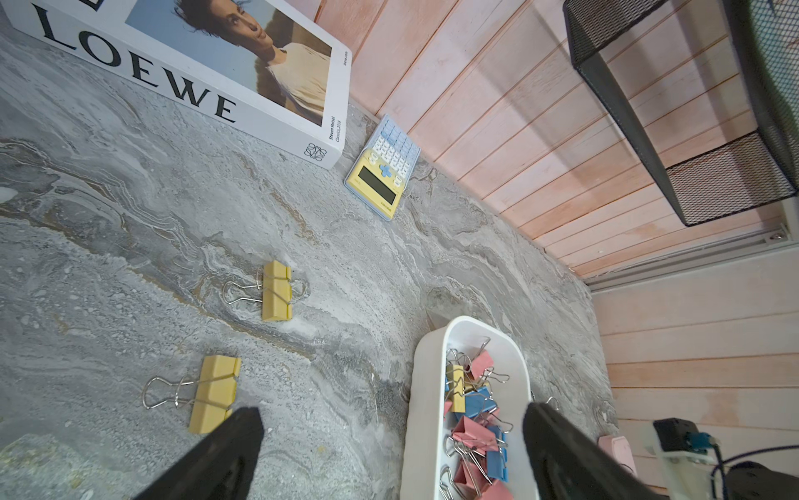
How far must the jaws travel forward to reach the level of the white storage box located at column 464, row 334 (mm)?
221 millimeters.
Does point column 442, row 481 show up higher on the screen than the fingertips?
No.
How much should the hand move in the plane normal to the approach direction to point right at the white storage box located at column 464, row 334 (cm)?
Right 9.4 centimeters; down 16.3 centimeters.
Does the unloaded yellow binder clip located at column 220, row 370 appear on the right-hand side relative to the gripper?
No.
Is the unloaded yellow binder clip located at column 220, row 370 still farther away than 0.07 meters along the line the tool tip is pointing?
Yes.
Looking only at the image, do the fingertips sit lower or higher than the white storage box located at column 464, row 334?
Lower.
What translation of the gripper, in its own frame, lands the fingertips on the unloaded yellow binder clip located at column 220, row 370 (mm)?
Left 132 millimeters; down 83 millimeters; forward 93 millimeters.
